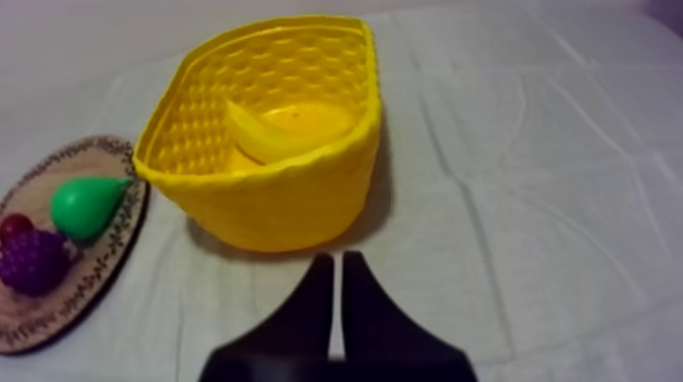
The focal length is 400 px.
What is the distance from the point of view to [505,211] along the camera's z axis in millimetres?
310

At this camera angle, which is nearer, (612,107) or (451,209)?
(451,209)

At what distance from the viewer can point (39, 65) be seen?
1.807 feet

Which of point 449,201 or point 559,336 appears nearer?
point 559,336

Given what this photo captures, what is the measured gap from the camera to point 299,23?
1.190 ft

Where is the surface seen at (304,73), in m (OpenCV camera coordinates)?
(-0.051, -0.125, 0.402)

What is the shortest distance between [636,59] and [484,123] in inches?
12.32

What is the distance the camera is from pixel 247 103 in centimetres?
41.0

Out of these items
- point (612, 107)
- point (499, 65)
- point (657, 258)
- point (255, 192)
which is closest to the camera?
point (255, 192)

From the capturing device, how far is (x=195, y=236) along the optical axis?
0.328 metres

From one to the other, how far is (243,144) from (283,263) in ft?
0.433

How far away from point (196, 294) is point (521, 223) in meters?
0.268

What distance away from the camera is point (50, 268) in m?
0.285

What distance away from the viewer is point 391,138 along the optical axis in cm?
38.3

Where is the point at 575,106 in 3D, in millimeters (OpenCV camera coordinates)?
(252, -97, 387)

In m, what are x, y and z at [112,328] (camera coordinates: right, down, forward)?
(-0.200, 0.114, 0.270)

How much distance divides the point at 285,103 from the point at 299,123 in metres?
0.035

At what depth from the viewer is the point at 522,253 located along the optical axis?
0.928 ft

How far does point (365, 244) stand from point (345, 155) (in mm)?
96

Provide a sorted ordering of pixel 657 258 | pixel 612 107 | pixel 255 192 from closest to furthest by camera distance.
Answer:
pixel 255 192 → pixel 657 258 → pixel 612 107

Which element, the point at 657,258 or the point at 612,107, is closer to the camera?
the point at 657,258

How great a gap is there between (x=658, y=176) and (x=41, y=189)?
0.723 m

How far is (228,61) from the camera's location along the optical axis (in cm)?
37.4
